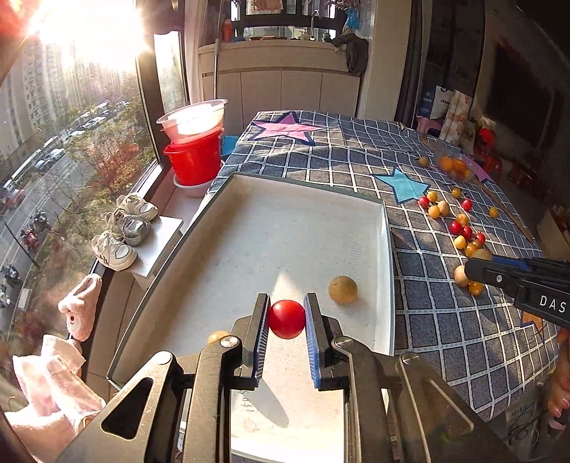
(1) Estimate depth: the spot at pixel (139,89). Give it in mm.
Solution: 796 mm
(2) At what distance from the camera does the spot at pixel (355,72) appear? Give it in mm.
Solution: 1155 mm
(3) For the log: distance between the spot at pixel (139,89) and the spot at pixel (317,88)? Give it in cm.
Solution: 119.4 cm
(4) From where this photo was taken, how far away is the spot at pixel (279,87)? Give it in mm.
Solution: 1289 mm
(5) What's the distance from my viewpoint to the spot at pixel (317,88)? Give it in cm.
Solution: 129.4 cm
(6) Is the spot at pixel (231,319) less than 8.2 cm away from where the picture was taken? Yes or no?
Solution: No
